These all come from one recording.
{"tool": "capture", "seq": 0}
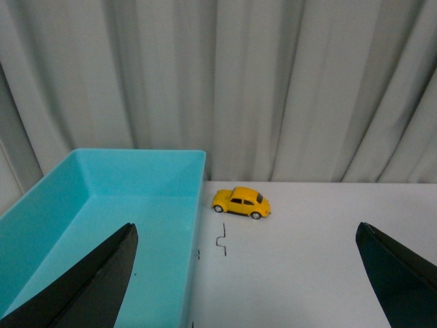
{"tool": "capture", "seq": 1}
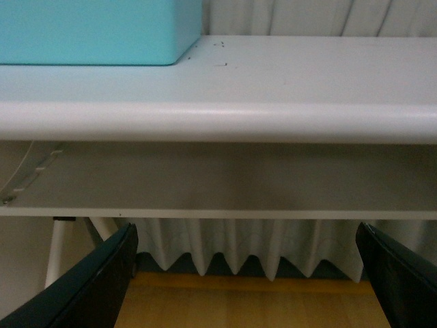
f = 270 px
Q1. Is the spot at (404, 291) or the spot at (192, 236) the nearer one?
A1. I'd say the spot at (404, 291).

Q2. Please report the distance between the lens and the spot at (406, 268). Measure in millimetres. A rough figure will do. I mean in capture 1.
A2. 75 millimeters from the camera.

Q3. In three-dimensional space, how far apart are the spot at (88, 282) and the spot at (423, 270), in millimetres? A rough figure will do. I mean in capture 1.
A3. About 88 millimeters, straight-line.

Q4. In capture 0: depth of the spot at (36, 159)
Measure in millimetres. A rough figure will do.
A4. Somewhere near 566 millimeters.

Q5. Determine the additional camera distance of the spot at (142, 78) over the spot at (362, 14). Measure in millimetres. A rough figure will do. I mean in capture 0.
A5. The spot at (142, 78) sits 78 millimeters further back.

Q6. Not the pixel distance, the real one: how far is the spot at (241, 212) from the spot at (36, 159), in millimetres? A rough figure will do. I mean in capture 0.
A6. It comes to 440 millimeters.

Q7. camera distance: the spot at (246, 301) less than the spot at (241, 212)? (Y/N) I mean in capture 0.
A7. Y

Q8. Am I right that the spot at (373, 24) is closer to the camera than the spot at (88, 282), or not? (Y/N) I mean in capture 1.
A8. N

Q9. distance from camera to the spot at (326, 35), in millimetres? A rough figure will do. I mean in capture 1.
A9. About 534 millimeters.

